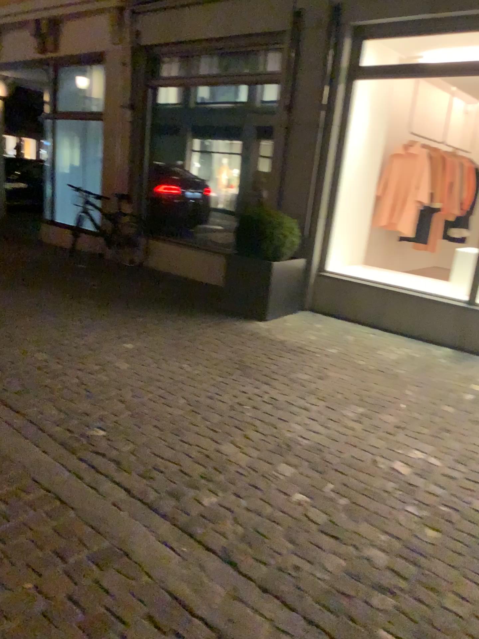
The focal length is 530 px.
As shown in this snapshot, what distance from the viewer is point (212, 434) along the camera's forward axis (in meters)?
2.88

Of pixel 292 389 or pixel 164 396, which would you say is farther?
pixel 292 389

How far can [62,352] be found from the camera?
386 cm

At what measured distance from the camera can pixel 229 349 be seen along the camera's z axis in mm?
4234

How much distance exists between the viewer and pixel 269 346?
4.36m

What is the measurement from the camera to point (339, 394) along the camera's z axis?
353 cm

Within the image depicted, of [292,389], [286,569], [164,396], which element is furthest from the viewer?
[292,389]

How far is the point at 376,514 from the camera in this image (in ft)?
7.52

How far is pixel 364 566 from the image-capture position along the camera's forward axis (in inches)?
77.9

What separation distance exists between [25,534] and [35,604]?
1.17ft

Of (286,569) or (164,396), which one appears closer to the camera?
(286,569)

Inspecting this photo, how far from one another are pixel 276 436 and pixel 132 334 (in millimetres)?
1895

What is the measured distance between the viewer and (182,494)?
2346 mm

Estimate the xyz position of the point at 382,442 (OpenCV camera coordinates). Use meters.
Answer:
(0.80, 0.72, 2.93)

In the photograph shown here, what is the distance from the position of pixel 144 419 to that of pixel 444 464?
1.63 metres

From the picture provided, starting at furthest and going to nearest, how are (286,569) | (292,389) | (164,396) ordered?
(292,389)
(164,396)
(286,569)

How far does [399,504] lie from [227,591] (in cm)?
95

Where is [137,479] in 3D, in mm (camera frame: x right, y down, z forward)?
(-468, 769, 2428)

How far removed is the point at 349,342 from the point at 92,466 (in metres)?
2.81

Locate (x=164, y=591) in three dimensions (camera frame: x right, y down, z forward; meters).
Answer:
(-0.25, 0.95, 1.79)

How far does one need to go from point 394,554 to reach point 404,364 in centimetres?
235

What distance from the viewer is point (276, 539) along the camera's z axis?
210cm
